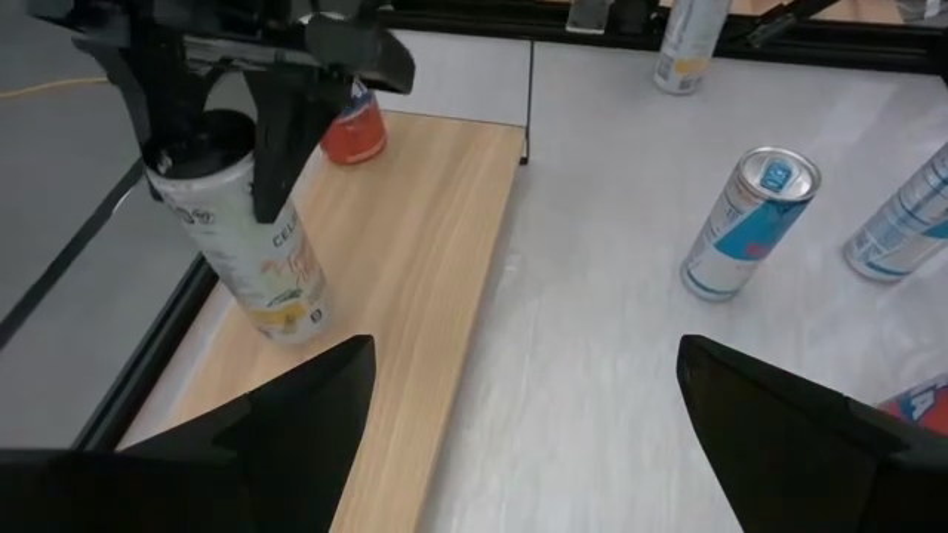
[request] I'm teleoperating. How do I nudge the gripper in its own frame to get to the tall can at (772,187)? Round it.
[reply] right: 7 inches; up: 0 inches; forward: 9 inches
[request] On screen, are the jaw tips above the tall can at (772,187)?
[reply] no
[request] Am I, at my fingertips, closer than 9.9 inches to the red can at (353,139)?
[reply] no
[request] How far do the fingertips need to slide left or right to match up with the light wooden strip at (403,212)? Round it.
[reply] left: 3 inches
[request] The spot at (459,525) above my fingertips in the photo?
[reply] no
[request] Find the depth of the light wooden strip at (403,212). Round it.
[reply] ~17 inches
